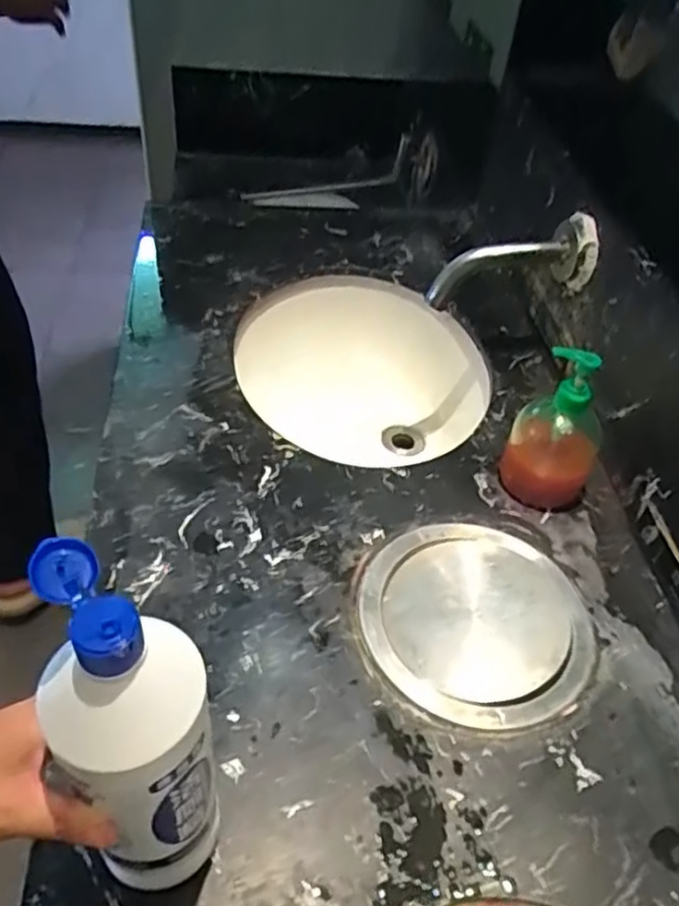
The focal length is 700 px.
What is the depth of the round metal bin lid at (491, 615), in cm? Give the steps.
Endpoints: (357, 626), (593, 626)
True size ~ 20.6 cm
Apparent size = 593 - 357 = 236 px
Depth = focal length * true size / apparent size = 700 * 20.6 / 236 = 61.1 cm
